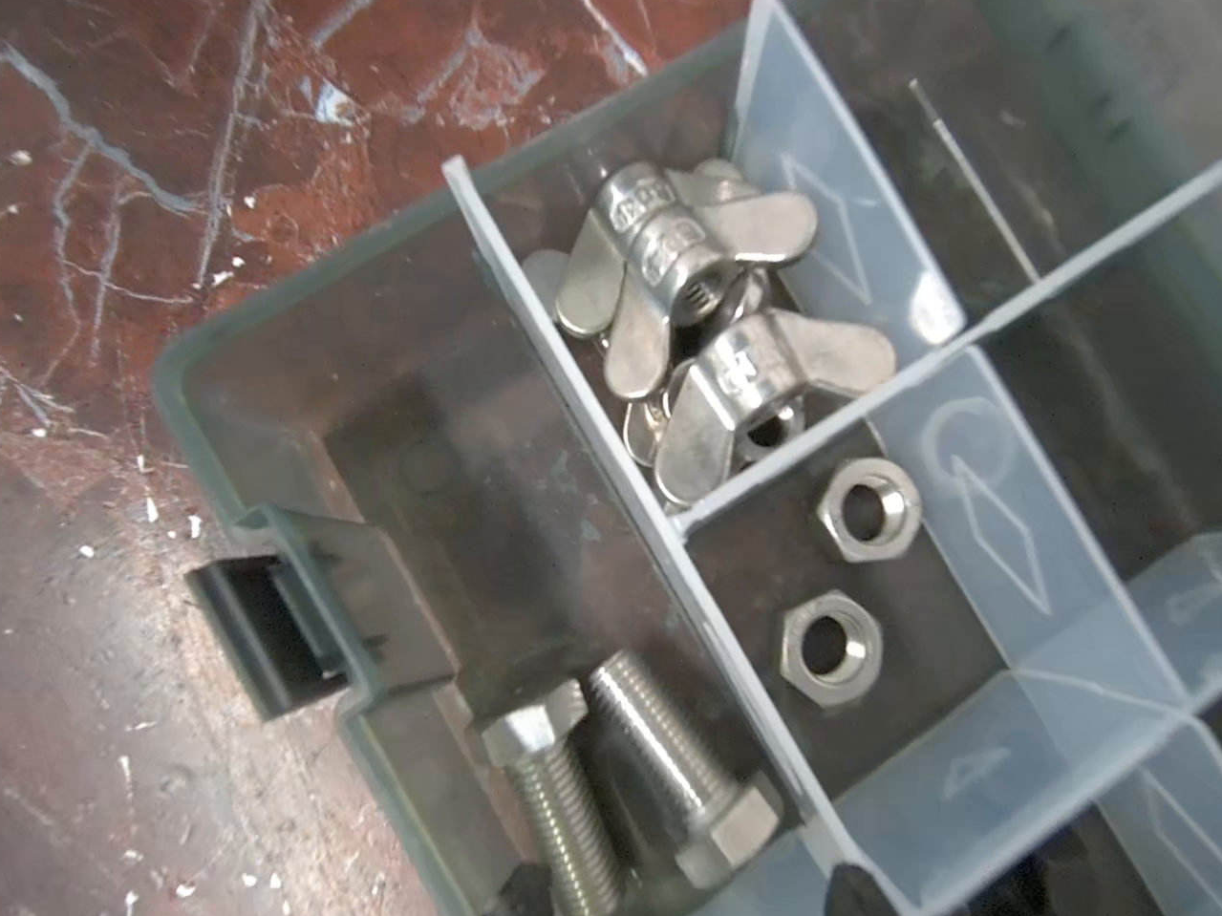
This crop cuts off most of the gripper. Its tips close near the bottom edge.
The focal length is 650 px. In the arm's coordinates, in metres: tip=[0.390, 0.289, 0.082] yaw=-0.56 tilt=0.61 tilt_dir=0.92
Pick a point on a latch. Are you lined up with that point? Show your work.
Latch: at (286, 632)
Spot straight below the gripper: (659, 797)
Error right in the picture ≈ -0.067 m
Error up in the picture ≈ 0.035 m
Picture right, in the arm's axes = (cos(yaw), sin(yaw)) = (cos(-0.56), sin(-0.56)) = (0.847, -0.531)
Picture up, in the arm's axes = (-sin(yaw), cos(yaw)) = (0.531, 0.847)
Move = error right * picture right + error up * picture up = -0.067 * (0.847, -0.531) + 0.035 * (0.531, 0.847) = (-0.038, 0.065) m
Target = tip + move = (0.390, 0.289) + (-0.038, 0.065) = (0.352, 0.354) m
Distance to move = sqrt((-0.038)^2 + 0.065^2) = 0.075 m
Lined up (within 0.02 m)? 0.075 >= 0.02, so no
